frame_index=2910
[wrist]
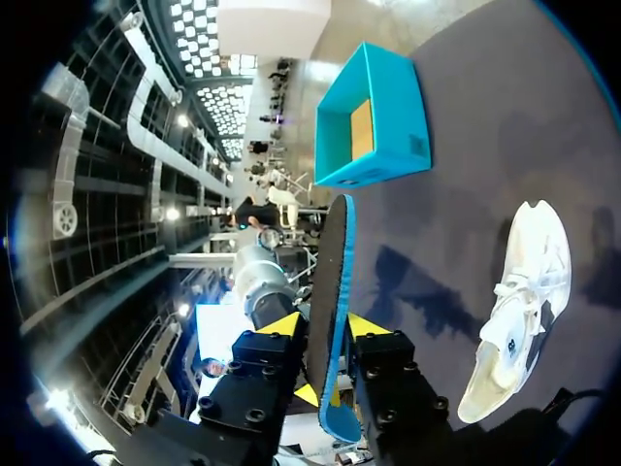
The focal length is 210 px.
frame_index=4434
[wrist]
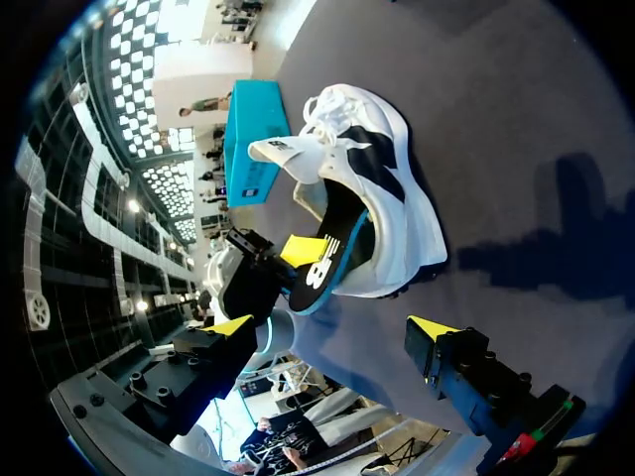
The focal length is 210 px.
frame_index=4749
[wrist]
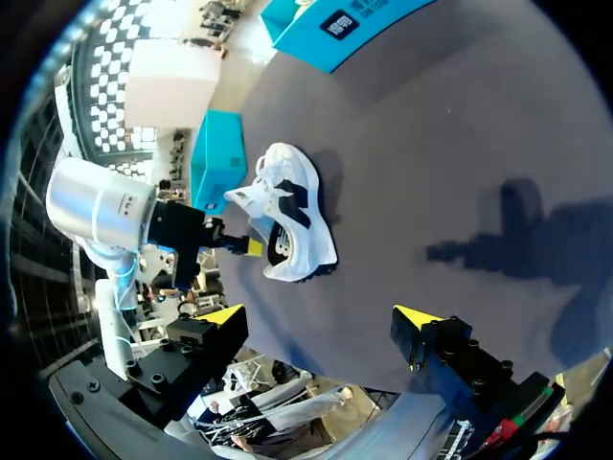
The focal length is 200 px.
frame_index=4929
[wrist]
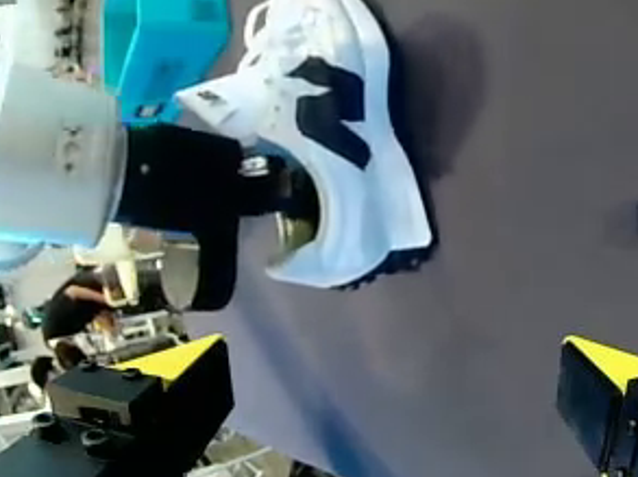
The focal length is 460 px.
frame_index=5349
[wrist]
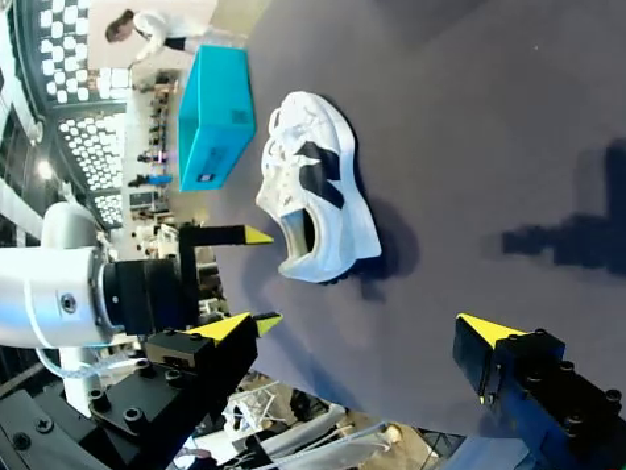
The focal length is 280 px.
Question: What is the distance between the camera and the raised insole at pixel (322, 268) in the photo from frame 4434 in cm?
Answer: 17

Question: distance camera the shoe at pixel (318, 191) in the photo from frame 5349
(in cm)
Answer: 33

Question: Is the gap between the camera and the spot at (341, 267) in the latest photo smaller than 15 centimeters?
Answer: no

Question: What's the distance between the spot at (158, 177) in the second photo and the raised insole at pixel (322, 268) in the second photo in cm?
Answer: 762

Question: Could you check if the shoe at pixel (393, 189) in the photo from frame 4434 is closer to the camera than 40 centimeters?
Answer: yes

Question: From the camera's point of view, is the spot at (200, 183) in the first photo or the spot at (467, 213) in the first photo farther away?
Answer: spot at (200, 183) in the first photo

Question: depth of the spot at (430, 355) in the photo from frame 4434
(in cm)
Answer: 7

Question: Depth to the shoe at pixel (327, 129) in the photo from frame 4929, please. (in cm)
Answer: 32

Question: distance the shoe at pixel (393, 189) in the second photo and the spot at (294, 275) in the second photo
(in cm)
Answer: 15

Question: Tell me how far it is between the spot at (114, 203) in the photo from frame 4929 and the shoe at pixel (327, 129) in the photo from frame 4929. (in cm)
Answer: 16

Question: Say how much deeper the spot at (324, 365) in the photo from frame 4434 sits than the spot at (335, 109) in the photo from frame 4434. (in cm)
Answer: 34

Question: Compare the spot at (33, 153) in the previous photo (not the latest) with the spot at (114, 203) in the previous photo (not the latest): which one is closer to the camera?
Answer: spot at (33, 153) in the previous photo (not the latest)

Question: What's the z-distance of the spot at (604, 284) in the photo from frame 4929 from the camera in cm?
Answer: 24

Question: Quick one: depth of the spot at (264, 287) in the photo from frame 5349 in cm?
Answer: 70

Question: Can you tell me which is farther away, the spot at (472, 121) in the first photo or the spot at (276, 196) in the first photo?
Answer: spot at (276, 196) in the first photo

